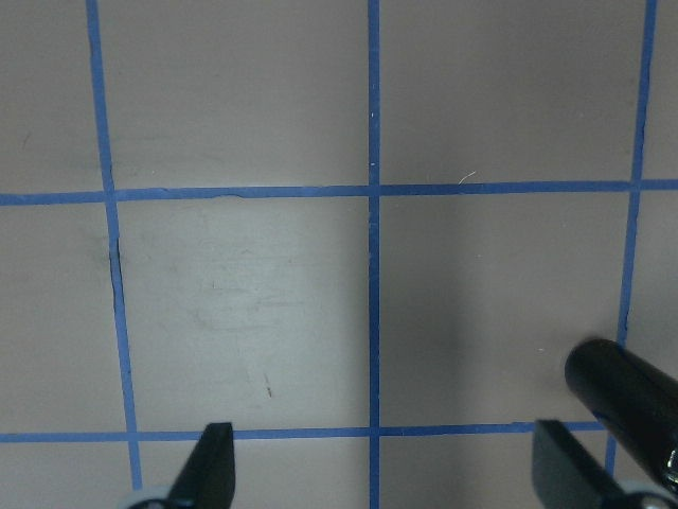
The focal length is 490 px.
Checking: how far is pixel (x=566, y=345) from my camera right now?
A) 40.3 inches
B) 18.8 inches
B)
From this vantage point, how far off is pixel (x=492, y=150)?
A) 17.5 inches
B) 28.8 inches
A)
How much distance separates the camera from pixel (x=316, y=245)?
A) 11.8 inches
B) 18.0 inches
B)
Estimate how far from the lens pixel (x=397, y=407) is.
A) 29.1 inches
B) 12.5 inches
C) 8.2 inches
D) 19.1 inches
D)
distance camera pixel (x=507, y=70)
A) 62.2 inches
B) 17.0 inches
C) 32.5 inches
B)
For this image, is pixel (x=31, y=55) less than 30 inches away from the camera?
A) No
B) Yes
B)
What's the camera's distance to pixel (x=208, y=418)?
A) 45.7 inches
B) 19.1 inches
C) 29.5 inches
B)
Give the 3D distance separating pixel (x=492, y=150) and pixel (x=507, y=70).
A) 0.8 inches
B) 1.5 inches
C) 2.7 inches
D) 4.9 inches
C)
